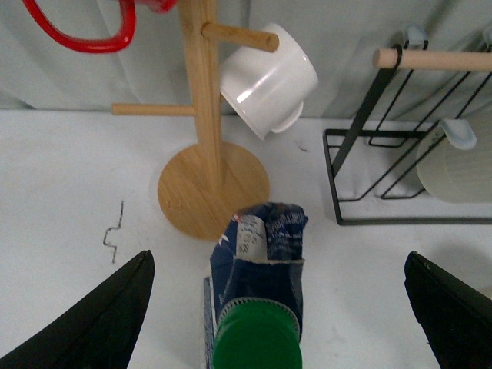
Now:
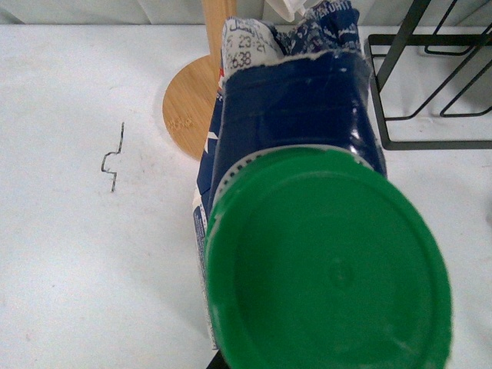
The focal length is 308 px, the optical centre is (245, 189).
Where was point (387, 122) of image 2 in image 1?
[340, 203]
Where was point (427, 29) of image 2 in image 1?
[372, 123]
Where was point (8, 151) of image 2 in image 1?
[19, 226]
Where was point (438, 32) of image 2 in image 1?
[380, 127]
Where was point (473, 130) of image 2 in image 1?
[407, 209]
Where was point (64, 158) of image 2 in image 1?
[70, 233]
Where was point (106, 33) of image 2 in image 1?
[108, 120]
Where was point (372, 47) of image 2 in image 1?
[328, 138]
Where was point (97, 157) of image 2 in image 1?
[99, 231]
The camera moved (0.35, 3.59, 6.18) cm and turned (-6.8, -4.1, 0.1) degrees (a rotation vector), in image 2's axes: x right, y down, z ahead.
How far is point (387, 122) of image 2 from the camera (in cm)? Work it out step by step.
Same point in image 1: (340, 203)
Lens distortion: small
Without the rotation = (340, 203) rotated by (6.8, 4.1, -0.1) degrees = (365, 166)
Parallax in y = 166 − 122 = 44 px
Pixels from centre = 166 − 189 = -23 px
Depth = (focal length × move down − pixels from centre × move ahead) ÷ parallax = (308 × 3.59 − (-23) × 6.18) ÷ 44 = (1105.72 − (-142.14)) ÷ 44 = 1247.86 ÷ 44 = 28.4 cm
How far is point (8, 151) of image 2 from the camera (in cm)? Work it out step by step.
Same point in image 1: (19, 226)
Lens distortion: small
Without the rotation = (19, 226) rotated by (6.8, 4.1, -0.1) degrees = (53, 189)
Parallax in x = 53 − 8 = 45 px
Pixels from centre = 53 − 245 = -192 px
Depth = (focal length × move right − pixels from centre × move ahead) ÷ parallax = (308 × 0.35 − (-192) × 6.18) ÷ 45 = (107.8 − (-1186.56)) ÷ 45 = 1294.36 ÷ 45 = 28.8 cm
